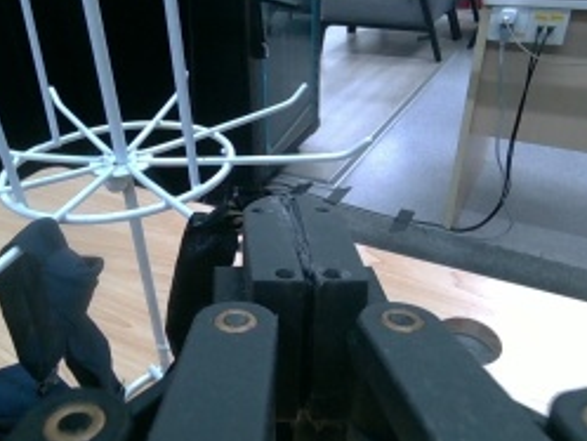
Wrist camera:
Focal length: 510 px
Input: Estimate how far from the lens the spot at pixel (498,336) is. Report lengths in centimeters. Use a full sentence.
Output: The spot at pixel (498,336) lies at roughly 40.8cm from the camera.
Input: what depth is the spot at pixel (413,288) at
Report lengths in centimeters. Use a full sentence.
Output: The camera sees the spot at pixel (413,288) at a depth of 45.3cm.
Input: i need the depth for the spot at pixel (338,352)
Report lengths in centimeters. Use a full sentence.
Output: The spot at pixel (338,352) appears at a camera distance of 8.4cm.
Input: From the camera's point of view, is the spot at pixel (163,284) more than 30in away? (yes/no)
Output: no
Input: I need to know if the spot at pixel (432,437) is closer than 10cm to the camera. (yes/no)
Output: yes
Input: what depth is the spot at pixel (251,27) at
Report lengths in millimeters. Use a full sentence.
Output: The camera is separated from the spot at pixel (251,27) by 1460mm.
